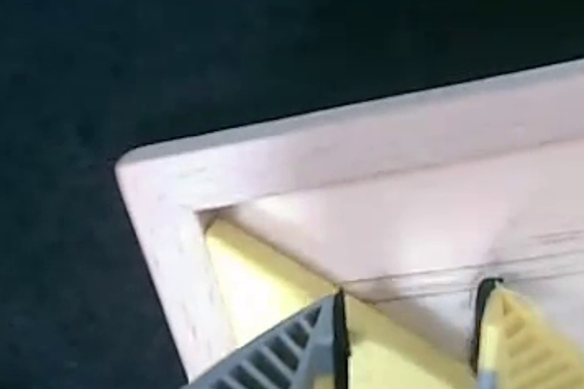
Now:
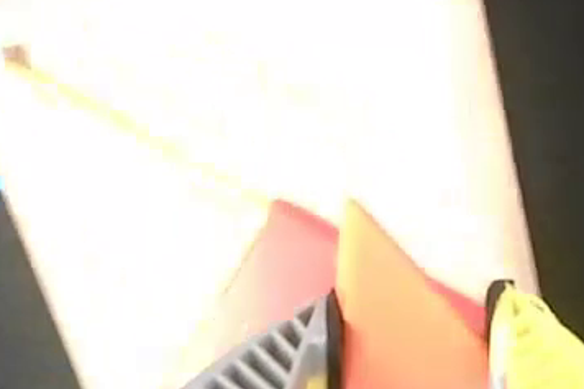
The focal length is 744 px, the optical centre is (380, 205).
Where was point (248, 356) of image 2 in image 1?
on the gripper
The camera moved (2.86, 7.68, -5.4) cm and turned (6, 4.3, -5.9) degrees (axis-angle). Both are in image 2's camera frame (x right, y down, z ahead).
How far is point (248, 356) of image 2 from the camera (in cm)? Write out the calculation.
Same point in image 1: it moves with the camera, so can't triangulate
Estimated depth ≈ 11.0 cm
